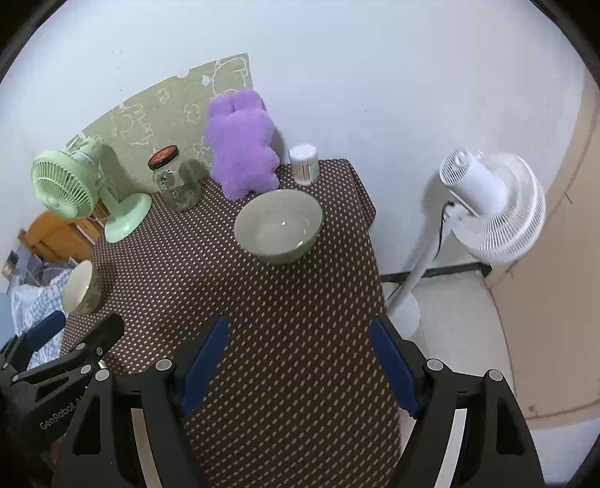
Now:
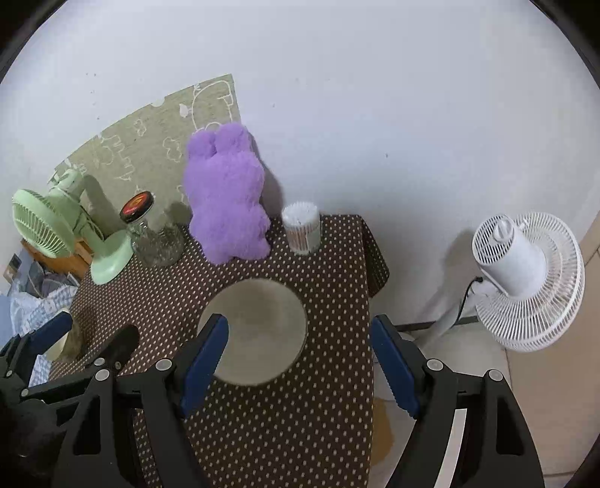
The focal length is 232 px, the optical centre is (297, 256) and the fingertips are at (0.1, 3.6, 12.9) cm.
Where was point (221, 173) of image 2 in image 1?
[241, 124]
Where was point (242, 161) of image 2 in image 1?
[257, 115]
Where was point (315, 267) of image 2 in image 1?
[317, 194]
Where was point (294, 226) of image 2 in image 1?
[299, 160]
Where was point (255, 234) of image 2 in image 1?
[268, 169]
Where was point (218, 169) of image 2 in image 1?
[238, 121]
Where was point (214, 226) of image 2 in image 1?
[234, 165]
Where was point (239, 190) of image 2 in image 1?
[256, 135]
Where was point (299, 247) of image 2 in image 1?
[303, 177]
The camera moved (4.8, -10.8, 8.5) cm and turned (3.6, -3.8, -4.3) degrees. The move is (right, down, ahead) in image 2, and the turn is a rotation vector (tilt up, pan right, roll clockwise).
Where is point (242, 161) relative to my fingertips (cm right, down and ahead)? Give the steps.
Same point in image 1: (257, 115)
Lens distortion: significant, but it mostly cancels in the depth
Corrected for the turn = (257, 115) rotated by (-3.6, 3.8, 4.3) degrees = (283, 133)
Disparity in x = 283 - 242 = 41 px
Pixels from centre = 283 - 297 = -14 px
Depth = (focal length * move right - pixels from centre * move ahead) / disparity = (232 * 4.8 - (-14) * 8.5) / 41 = (1113.6 - (-119)) / 41 = 1232.6 / 41 = 30.1 cm
Right of the camera: about -7.8 cm
Down from the camera: about -13.3 cm
Offset = (right, down, depth) - fingertips = (-7.8, -13.3, 30.1) - (0.1, 3.6, 12.9) = (-7.9, -16.9, 17.2) cm
Between the fingers? no
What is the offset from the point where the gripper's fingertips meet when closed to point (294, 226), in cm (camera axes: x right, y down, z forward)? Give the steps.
Same point in image 1: (299, 160)
Lens distortion: too large to triangulate
Depth by eye: about 32.9 cm
Right of the camera = (x - centre x) * depth / focal length = (294 - 297) * 32.9 / 232 = -0.4 cm
Down from the camera = (y - centre y) * depth / focal length = (226 - 256) * 32.9 / 232 = -4.3 cm
Offset = (right, down, depth) - fingertips = (-0.4, -4.3, 32.9) - (0.1, 3.6, 12.9) = (-0.5, -7.9, 20.0) cm
Between the fingers? no
